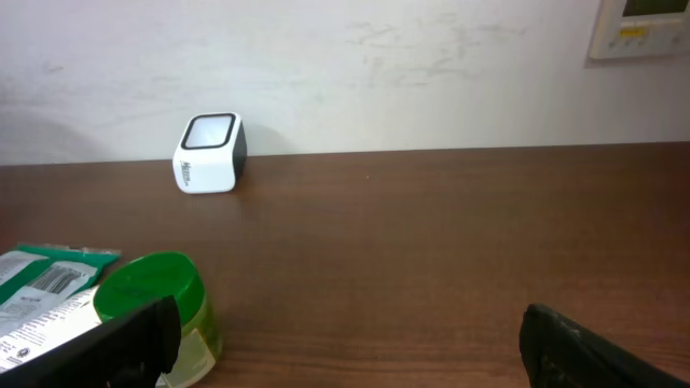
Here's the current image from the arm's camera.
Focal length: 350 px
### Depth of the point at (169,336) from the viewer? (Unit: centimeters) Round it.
approximately 9 cm

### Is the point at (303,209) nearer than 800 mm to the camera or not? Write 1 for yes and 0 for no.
1

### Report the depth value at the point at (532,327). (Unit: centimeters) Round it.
approximately 9 cm

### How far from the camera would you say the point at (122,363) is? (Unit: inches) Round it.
approximately 3 in

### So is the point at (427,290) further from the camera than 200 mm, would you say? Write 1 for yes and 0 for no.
1

